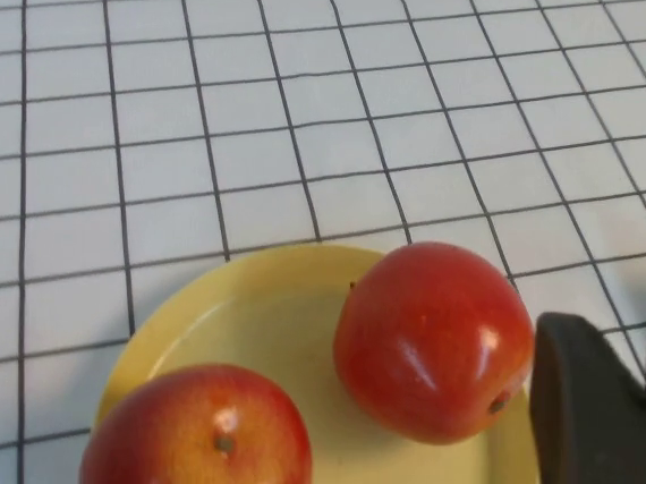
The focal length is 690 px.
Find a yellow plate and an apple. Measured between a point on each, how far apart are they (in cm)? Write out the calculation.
Yellow plate: at (263, 313), depth: about 34.0 cm
Apple: at (202, 424), depth: about 23.0 cm
Difference across the image: about 2.4 cm
Depth difference = 34.0 - 23.0 = 11.0 cm
Straight-line distance = sqrt(difference across the image^2 + depth difference^2) = sqrt(2.4^2 + 11.0^2) = 11.3 cm
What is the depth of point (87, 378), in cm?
31.5
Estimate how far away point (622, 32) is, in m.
0.513
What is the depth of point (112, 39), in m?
0.438
